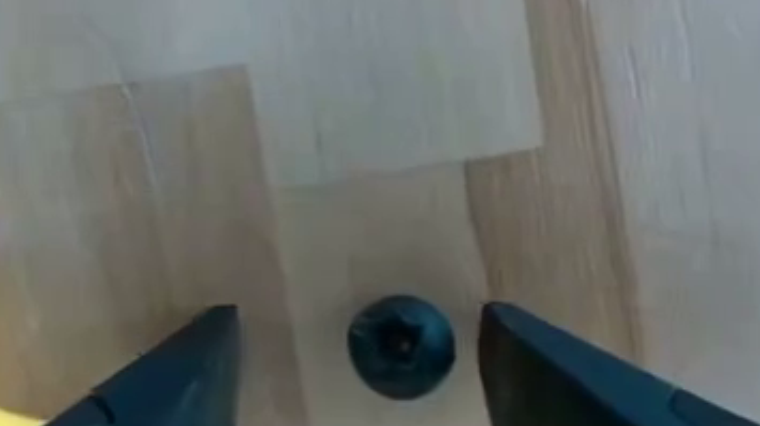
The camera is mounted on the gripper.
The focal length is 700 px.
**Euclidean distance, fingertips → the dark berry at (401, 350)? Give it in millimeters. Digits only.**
4

